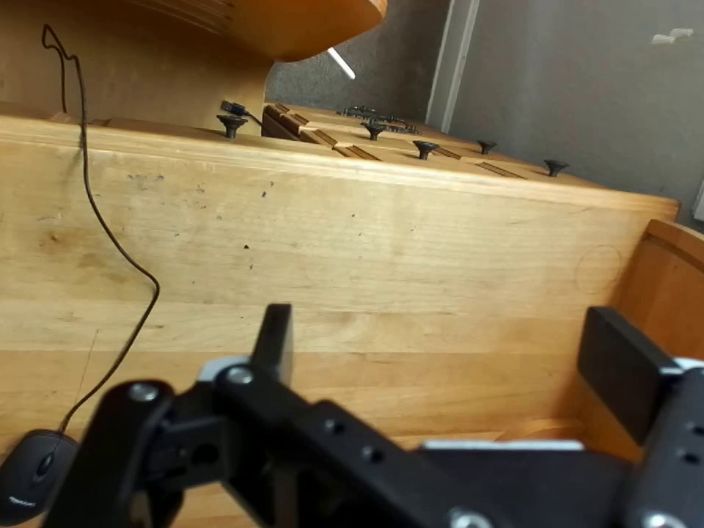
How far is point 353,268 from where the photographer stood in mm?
530

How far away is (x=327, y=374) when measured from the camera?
56.7 cm

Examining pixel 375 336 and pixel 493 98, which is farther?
pixel 493 98

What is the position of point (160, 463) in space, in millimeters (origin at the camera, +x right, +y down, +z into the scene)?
(-34, 36, 94)

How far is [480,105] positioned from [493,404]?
2.217 feet

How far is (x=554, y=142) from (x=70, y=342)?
2.511ft

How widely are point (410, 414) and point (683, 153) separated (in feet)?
1.506

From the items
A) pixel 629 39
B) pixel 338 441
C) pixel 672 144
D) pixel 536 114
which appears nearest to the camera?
pixel 338 441

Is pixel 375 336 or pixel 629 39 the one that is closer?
pixel 375 336

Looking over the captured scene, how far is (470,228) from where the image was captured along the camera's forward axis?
21.88 inches

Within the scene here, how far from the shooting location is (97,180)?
42.5 centimetres

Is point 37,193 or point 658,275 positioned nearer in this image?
point 37,193

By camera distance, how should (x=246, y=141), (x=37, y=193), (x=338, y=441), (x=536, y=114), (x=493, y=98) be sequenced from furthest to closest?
1. (x=493, y=98)
2. (x=536, y=114)
3. (x=246, y=141)
4. (x=37, y=193)
5. (x=338, y=441)

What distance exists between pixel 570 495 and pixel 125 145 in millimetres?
422

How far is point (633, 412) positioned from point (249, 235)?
39.0 centimetres

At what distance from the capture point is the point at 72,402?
1.593 ft

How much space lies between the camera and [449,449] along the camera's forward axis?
9.7 centimetres

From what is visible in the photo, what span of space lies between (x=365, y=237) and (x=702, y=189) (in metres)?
0.420

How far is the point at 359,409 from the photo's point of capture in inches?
23.57

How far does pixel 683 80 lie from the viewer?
0.684 metres

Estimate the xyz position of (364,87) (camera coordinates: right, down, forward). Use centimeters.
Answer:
(3.1, -43.7, 133.6)

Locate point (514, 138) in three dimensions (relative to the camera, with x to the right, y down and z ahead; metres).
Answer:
(0.294, -0.229, 0.990)

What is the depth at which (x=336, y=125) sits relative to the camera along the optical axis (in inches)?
38.44
